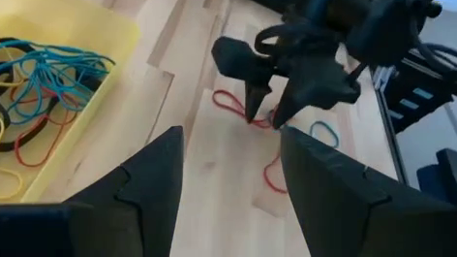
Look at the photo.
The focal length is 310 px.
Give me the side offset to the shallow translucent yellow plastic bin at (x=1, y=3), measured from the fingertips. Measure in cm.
left by 26 centimeters
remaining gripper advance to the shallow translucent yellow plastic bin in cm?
30 centimeters
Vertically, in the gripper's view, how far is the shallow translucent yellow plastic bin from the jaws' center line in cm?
up by 2 centimeters
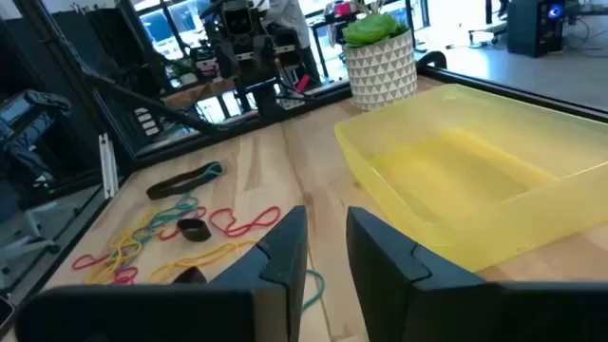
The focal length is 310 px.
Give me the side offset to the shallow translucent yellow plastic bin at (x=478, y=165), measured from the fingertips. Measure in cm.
right by 20 centimeters
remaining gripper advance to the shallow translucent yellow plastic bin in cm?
25 centimeters
